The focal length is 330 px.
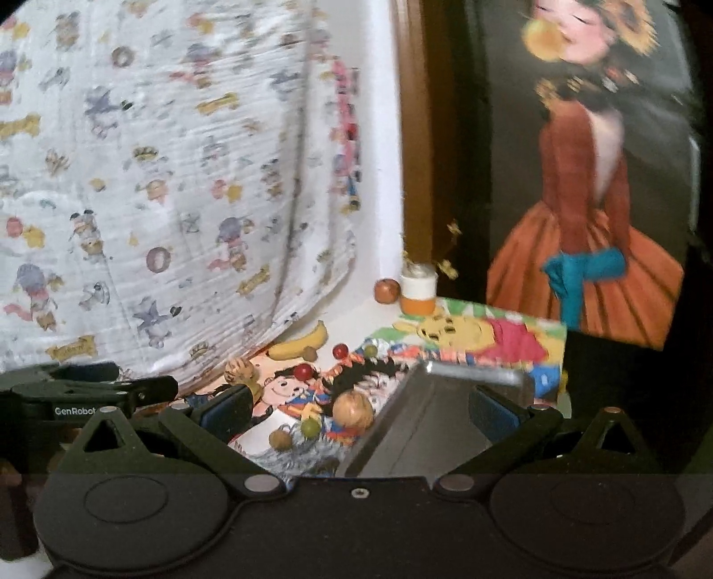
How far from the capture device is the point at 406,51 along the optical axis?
0.61 m

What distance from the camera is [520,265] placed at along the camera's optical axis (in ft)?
2.82

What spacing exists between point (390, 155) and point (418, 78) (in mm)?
210

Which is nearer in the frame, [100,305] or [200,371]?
[100,305]

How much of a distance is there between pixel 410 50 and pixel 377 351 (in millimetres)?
690

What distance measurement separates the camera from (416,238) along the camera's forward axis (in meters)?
0.79

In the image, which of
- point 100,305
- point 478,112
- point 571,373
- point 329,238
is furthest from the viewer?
point 571,373

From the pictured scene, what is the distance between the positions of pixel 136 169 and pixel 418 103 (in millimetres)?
611

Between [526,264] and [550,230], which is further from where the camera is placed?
[526,264]

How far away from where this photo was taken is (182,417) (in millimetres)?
77

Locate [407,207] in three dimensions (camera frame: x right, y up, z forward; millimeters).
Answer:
(113, 241, 774)

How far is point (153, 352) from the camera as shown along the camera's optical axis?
39.0 centimetres

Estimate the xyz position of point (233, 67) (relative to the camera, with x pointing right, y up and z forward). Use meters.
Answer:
(-0.195, 0.368, 0.387)

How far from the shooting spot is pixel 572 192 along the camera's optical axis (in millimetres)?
699

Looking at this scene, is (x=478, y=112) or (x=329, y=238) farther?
(x=478, y=112)

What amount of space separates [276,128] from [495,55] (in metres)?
0.68

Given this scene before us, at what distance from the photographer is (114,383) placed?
169 mm

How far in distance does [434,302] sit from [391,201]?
27.0cm

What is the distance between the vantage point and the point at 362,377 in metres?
0.53

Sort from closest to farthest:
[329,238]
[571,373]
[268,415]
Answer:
[268,415], [329,238], [571,373]

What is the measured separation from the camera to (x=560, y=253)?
777 millimetres

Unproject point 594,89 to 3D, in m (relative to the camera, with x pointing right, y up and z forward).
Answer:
(0.596, 0.555, 0.550)

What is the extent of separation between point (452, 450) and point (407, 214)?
572 mm
